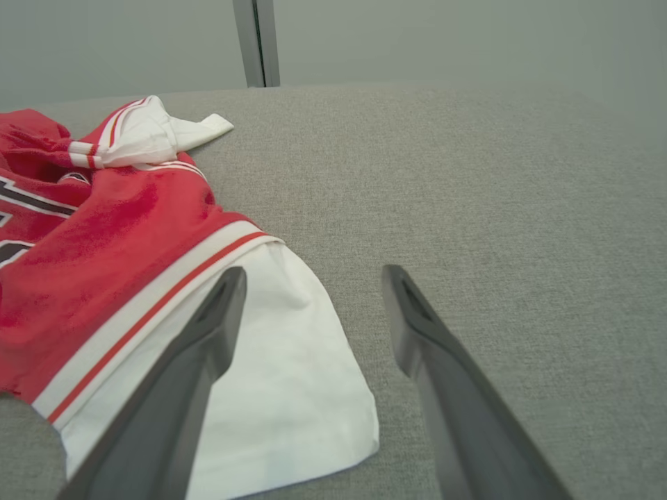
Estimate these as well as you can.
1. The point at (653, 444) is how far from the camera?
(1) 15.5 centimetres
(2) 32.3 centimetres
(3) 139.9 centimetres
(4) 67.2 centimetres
(1)
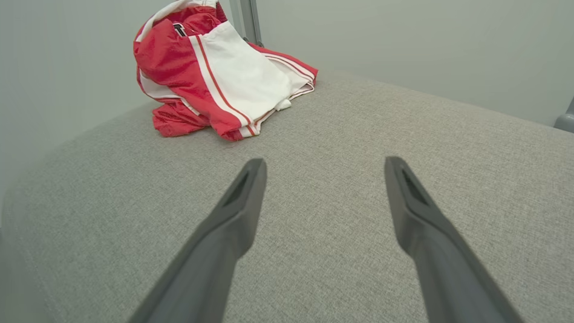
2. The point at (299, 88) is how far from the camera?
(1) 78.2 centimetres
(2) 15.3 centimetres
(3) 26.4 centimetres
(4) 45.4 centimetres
(4)
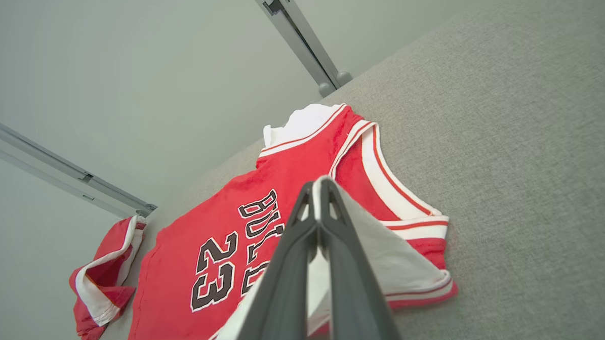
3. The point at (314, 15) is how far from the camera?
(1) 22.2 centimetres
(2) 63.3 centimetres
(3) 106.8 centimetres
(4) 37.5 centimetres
(2)
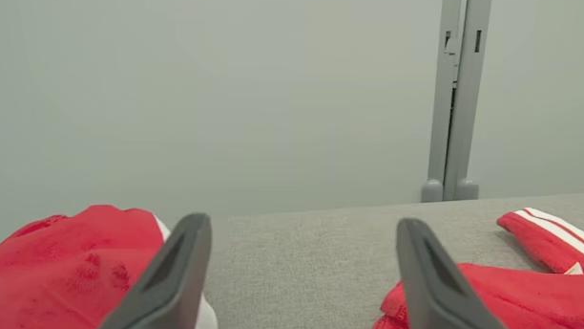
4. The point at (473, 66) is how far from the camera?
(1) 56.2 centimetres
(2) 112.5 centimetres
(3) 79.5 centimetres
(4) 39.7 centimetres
(3)
